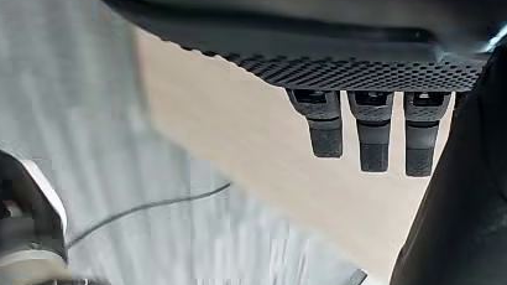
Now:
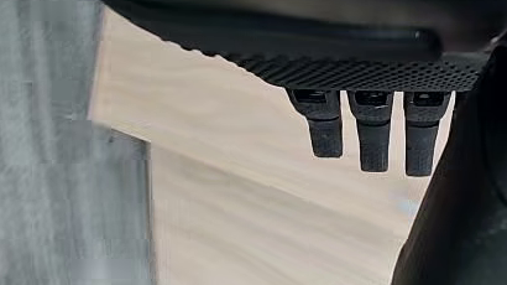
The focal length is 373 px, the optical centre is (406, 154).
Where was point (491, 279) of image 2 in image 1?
on the gripper
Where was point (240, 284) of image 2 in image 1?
[215, 78]
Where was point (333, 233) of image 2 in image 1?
hidden
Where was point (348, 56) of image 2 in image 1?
on the gripper
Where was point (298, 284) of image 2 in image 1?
hidden
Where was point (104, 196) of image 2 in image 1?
out of view
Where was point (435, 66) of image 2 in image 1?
on the gripper
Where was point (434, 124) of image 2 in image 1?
on the gripper
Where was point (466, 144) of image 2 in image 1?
on the gripper
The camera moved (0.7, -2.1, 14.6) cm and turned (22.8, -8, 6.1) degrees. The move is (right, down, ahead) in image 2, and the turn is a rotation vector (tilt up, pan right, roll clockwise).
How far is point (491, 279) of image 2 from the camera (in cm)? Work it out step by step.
In image 1: it moves with the camera, so can't triangulate
Depth: about 6.0 cm
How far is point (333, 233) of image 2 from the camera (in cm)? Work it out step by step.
In image 1: hidden, so can't triangulate
Depth: about 45.3 cm
